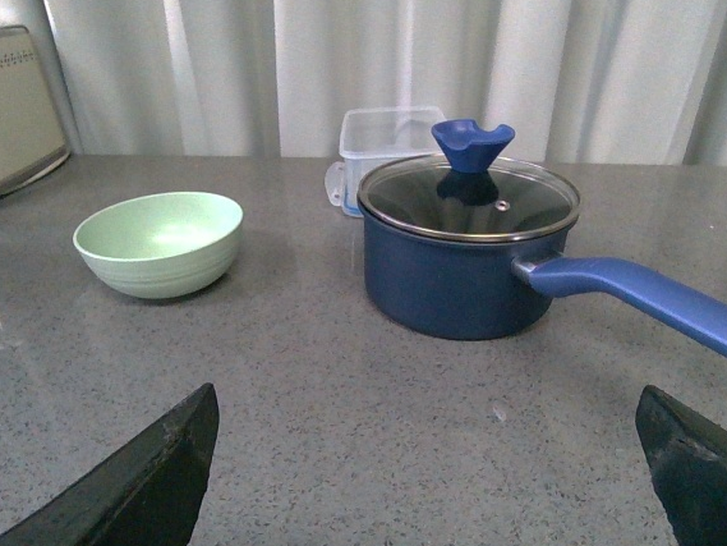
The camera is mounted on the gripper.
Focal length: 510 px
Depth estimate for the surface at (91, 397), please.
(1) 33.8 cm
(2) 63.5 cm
1
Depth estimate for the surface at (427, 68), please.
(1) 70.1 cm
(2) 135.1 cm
1
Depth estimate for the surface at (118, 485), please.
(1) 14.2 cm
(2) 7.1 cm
2
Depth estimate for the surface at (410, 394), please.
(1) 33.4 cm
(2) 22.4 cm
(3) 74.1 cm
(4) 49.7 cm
1
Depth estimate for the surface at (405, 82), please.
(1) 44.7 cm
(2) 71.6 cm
2
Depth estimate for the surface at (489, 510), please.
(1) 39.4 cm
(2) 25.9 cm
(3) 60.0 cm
2
